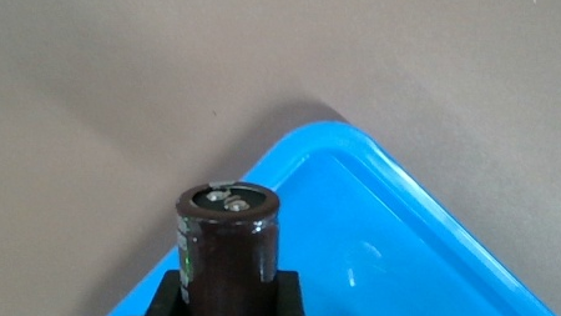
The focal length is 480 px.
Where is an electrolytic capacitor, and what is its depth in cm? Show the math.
Pixel: (228, 277)
Edges: (181, 296), (277, 296)
Size in pixels = 277 - 181 = 96 px
Actual size ≈ 2.8 cm
Depth = focal length * actual size / size in pixels = 480 * 2.8 / 96 = 14.0 cm
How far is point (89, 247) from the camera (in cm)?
31.1
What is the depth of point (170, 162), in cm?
29.8
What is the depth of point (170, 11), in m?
0.279
